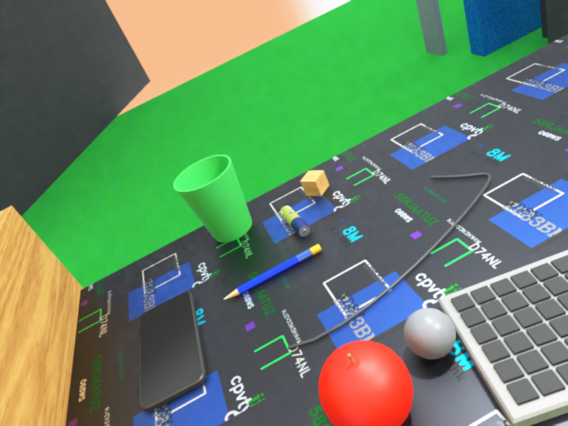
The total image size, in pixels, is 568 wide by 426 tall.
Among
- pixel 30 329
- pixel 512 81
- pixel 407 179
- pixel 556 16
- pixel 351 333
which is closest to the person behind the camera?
pixel 351 333

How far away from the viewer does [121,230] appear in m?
2.540

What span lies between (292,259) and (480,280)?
21.6 centimetres

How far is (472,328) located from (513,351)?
3.8cm

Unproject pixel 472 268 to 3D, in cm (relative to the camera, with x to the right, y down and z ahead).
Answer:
(19.0, 5.6, 46.3)

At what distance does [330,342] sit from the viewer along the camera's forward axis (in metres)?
0.456

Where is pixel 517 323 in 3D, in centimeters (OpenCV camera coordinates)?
(19.4, 9.2, 38.2)

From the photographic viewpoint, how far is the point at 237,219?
65.0 centimetres

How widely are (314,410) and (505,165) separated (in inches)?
14.92

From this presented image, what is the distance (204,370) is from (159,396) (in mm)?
51

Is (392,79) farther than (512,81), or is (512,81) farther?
(392,79)

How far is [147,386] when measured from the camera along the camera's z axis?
489 millimetres

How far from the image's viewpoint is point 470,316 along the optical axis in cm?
40.1

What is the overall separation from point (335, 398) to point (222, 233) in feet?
1.170

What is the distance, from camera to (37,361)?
0.511 metres

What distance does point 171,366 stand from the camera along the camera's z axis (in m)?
0.499

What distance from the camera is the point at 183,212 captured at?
2431 millimetres

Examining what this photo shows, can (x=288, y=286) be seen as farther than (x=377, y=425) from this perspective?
Yes

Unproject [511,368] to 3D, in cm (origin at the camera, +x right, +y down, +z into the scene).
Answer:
(17.4, 11.9, 35.1)

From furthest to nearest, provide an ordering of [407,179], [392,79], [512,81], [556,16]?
[392,79] > [556,16] > [512,81] > [407,179]

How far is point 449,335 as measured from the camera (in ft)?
1.244

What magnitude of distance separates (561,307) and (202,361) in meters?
0.345

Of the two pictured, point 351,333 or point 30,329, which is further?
point 30,329
